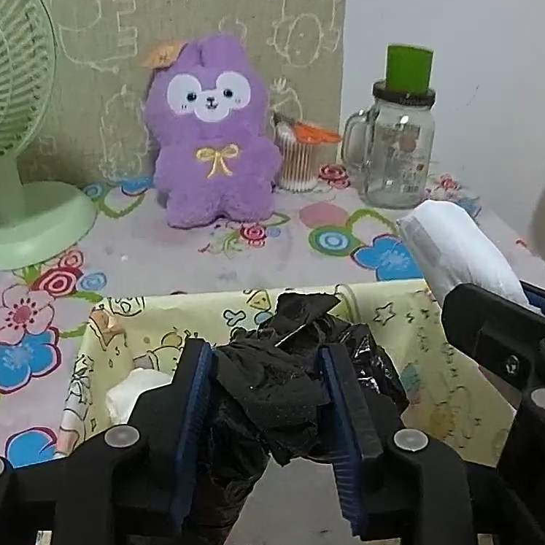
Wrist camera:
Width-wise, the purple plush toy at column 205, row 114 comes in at 12 centimeters.
